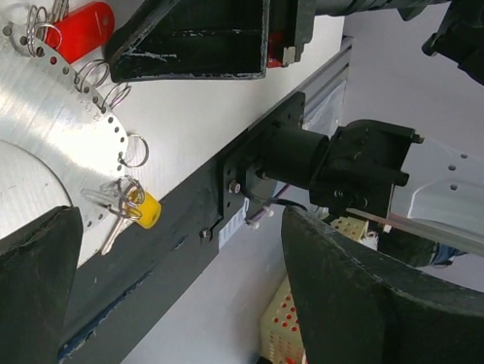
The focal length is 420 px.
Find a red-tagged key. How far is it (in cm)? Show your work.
Position in the image: (87, 26)
Edges: (71, 13), (92, 49)
Apparent size = sqrt((92 - 71)^2 + (49 - 13)^2) = 42 px
Physical size ≈ 2.3 cm
Depth = focal length * physical size / apparent size = 420 * 2.3 / 42 = 23.0 cm
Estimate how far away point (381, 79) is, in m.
0.66
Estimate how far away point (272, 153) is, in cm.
44.6
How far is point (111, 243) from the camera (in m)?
0.29
